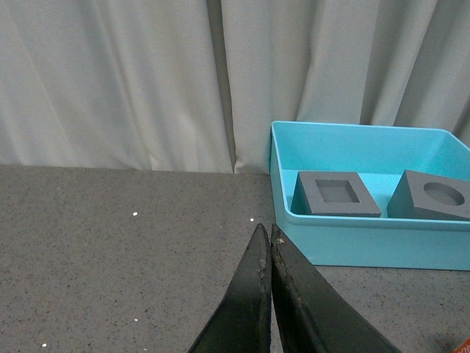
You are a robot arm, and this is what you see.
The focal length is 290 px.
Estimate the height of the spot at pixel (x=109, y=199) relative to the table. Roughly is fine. around 0 centimeters
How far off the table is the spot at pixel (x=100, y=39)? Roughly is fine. around 23 centimeters
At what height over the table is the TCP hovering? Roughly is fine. around 25 centimeters
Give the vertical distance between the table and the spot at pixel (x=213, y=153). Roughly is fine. around 4 centimeters
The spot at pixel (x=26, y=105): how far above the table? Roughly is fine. around 12 centimeters
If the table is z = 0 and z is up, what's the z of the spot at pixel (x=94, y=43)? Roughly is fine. around 23 centimeters
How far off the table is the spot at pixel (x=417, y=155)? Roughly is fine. around 5 centimeters
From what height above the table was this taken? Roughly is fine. around 32 centimeters
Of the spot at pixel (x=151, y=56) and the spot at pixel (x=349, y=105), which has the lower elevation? the spot at pixel (x=349, y=105)
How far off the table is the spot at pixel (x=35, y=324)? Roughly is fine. around 0 centimeters
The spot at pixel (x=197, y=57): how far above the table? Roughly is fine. around 21 centimeters
